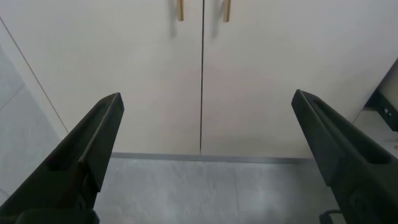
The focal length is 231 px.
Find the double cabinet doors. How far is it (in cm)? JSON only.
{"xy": [270, 71], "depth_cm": 49.3}
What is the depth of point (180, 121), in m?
0.611
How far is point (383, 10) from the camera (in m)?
0.398
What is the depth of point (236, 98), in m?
0.549
